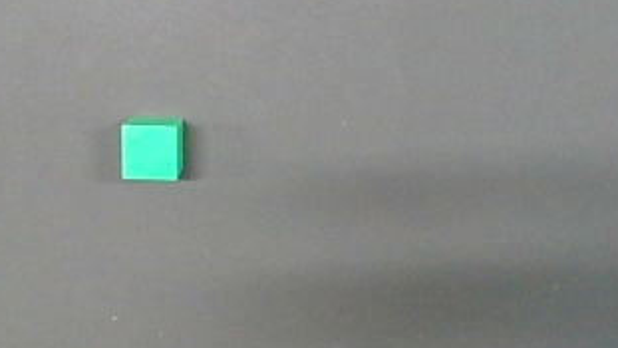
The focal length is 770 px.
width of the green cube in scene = 4 cm
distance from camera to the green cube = 48 cm
